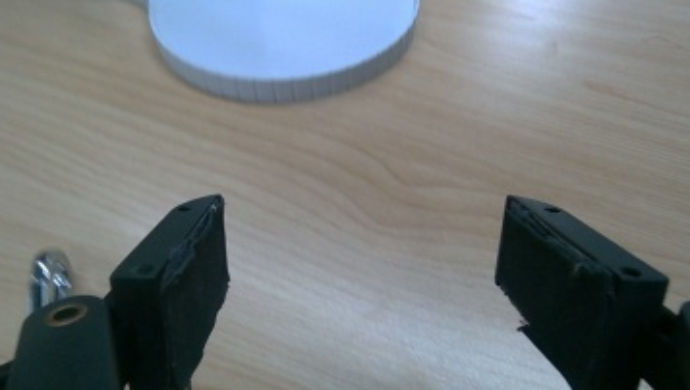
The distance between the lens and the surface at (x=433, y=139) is 21.4 centimeters.
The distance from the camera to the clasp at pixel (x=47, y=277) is 14.6 centimeters.
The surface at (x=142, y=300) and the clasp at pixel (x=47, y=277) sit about 11.1 centimeters from each other.
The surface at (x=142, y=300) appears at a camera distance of 6.5 centimeters.
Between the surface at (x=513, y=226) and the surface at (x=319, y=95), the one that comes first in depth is the surface at (x=513, y=226).
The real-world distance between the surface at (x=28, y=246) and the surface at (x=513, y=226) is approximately 19.3 centimeters.
